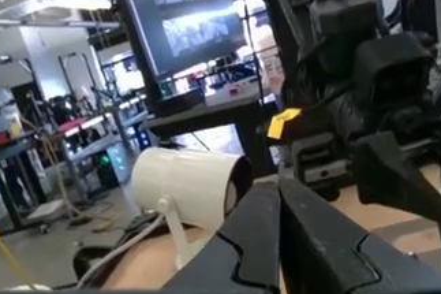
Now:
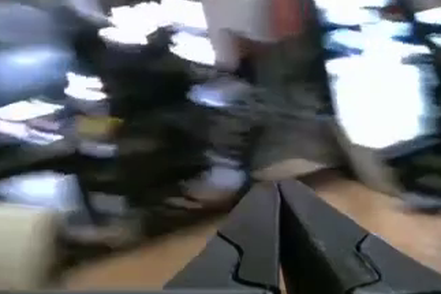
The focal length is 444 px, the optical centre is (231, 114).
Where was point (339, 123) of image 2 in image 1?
out of view
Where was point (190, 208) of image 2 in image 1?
hidden
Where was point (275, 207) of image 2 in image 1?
on the gripper
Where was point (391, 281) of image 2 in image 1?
on the gripper
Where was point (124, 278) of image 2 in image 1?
hidden
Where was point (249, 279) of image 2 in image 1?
on the gripper
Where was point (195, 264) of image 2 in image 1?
on the gripper
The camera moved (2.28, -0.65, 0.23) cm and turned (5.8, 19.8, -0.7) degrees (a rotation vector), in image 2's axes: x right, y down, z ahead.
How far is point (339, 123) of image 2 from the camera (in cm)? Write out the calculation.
Same point in image 1: out of view, so can't triangulate
Depth: about 79.9 cm
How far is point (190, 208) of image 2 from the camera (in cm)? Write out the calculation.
Same point in image 1: hidden, so can't triangulate
Depth: about 79.1 cm
